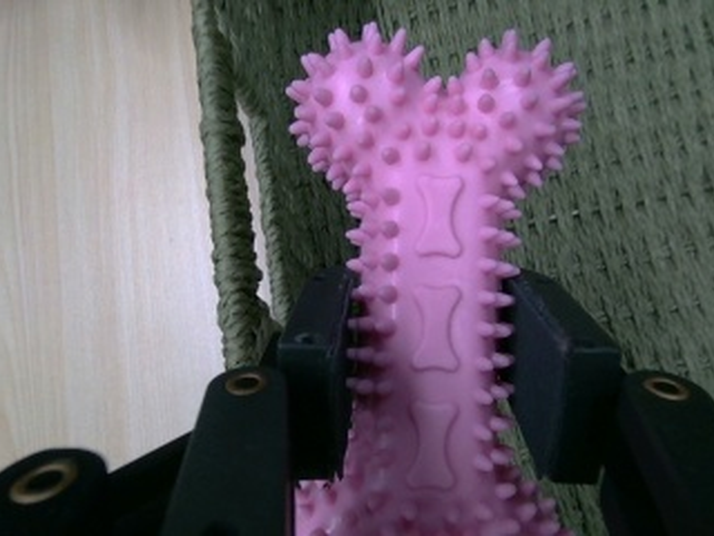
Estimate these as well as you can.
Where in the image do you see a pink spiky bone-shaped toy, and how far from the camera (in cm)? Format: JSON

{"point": [438, 224], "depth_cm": 7.9}

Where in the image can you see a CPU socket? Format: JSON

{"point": null}

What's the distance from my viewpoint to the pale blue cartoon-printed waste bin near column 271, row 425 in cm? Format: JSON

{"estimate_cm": null}

